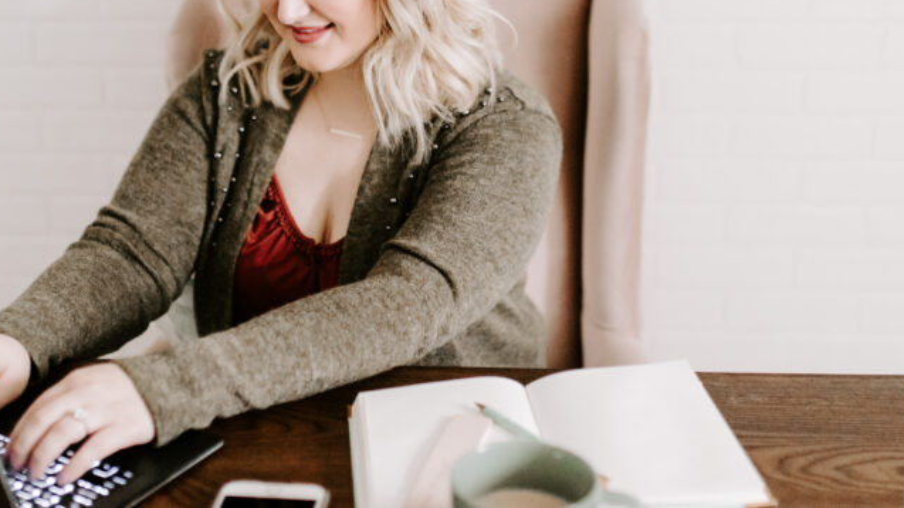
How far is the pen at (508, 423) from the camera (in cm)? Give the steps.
Edge pixels: (474, 403), (541, 441)
True span parallel to the image plane ≈ 6.0 cm
Apparent span = √((541 - 474)² + (441 - 403)²) = 77 px
Focal length ≈ 1080 px
Distance from the camera = focal length · true span / apparent span = 1080 · 6.0 / 77 = 84.2 cm
